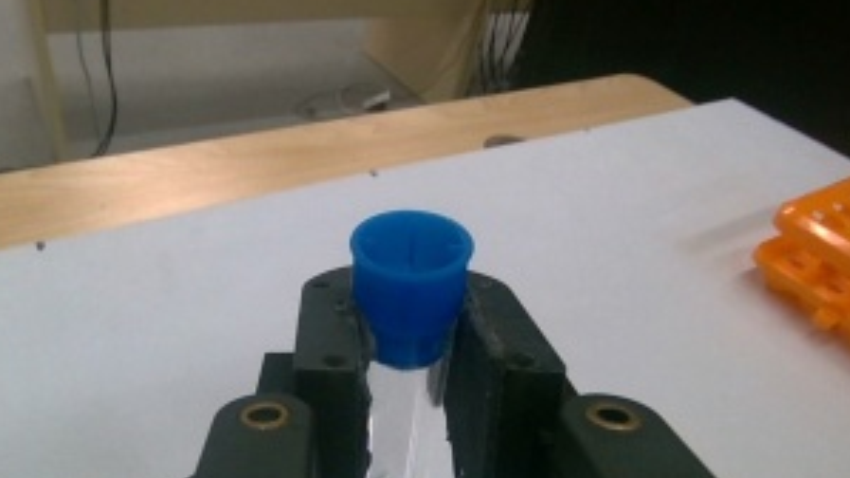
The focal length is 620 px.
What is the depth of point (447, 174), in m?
0.405
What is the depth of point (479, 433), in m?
0.085
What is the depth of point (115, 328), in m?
0.275
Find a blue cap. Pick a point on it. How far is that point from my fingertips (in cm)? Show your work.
Where the fingertips would meet: pixel (390, 354), depth: about 11.4 cm
Blue cap: pixel (413, 285), depth: about 9.2 cm
Ahead = object depth - fingertip depth = 9.2 - 11.4 = -2.2 cm
Right of the fingertips: about 0.2 cm
Down from the fingertips: about -1.2 cm
Total distance = sqrt(ahead^2 + right^2 + down^2) = sqrt((-2.2)^2 + 0.2^2 + (-1.2)^2) = 2.5 cm
